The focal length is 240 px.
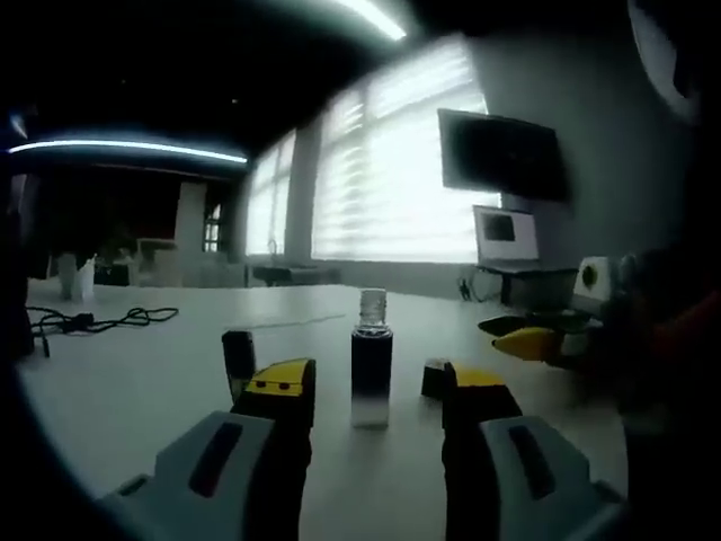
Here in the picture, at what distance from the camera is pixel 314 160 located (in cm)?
248.8

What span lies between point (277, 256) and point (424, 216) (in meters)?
2.202

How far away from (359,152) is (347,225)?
0.670 m

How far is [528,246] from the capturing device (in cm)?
91.8

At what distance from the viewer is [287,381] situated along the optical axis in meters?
0.087

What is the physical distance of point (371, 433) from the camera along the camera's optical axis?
0.176 metres

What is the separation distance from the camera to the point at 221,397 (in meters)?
0.202

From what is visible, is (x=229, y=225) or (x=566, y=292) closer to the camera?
(x=566, y=292)

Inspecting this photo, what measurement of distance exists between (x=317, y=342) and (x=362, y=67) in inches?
109.00

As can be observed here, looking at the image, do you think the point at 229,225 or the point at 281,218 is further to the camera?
the point at 229,225

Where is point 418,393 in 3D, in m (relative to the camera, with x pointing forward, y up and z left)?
(0.247, -0.155, -0.059)

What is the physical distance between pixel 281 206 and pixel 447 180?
2659 millimetres

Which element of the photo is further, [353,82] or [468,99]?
[353,82]

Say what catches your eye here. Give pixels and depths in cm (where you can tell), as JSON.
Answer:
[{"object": "white table", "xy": [135, 372]}, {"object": "cap", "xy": [435, 378], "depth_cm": 22.2}, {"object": "cosmetic bottle", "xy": [371, 360], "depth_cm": 16.3}]

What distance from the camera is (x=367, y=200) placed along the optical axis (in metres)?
1.889

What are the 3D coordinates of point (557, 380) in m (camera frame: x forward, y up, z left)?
(0.211, -0.155, -0.248)

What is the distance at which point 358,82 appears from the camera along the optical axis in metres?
2.012

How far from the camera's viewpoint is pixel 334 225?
7.201 feet
